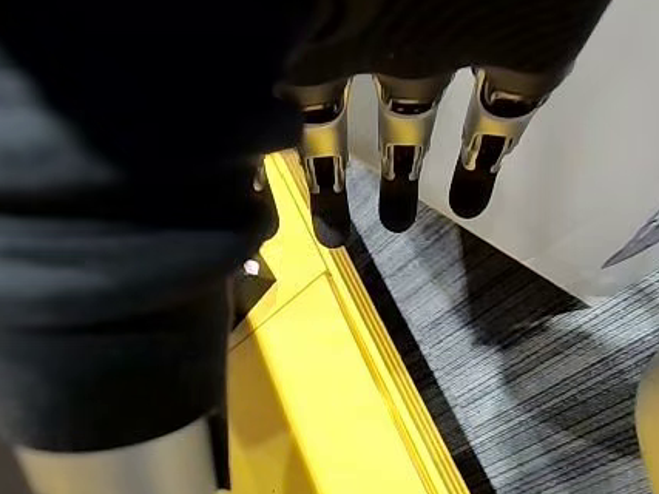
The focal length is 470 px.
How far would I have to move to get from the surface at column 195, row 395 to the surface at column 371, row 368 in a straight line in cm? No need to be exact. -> They're about 40 cm apart.
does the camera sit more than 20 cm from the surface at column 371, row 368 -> yes
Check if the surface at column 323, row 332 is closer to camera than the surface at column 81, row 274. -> no
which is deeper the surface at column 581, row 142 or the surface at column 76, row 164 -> I'd go with the surface at column 581, row 142.
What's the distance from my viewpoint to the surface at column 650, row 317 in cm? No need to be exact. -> Close to 46 cm.
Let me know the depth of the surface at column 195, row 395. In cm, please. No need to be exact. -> Estimated at 6 cm.
